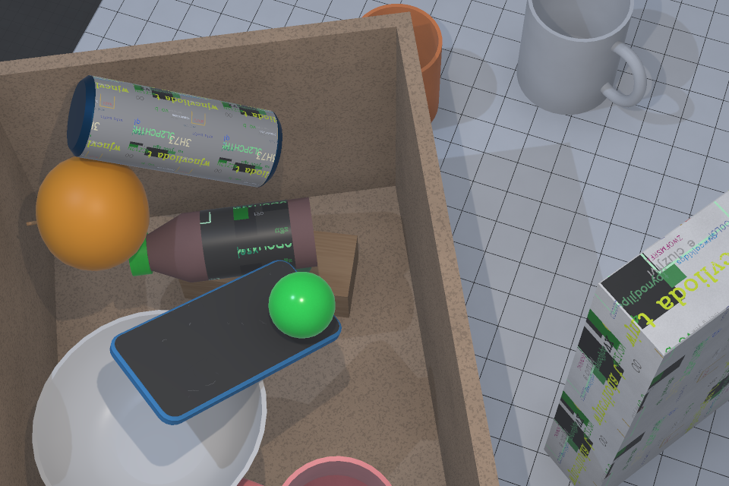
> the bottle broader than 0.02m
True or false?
true
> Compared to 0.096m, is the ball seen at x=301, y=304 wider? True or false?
false
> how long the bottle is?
I make the bottle about 0.124m.
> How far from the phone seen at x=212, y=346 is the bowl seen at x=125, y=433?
~0.095m
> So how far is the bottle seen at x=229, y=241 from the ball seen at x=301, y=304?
About 0.098m.
